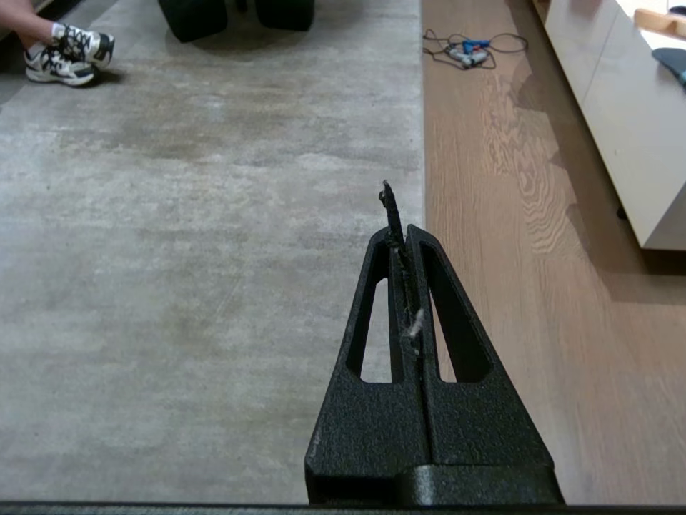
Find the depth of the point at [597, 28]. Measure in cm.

Approximately 127.2 centimeters.

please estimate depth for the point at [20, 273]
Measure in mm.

Approximately 1143 millimeters.

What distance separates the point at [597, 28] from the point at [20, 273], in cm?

Approximately 165.6 centimeters.

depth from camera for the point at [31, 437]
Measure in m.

Approximately 0.883 meters.

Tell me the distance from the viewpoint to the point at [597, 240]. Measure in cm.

Approximately 115.6 centimeters.

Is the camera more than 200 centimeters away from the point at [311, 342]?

Nope.

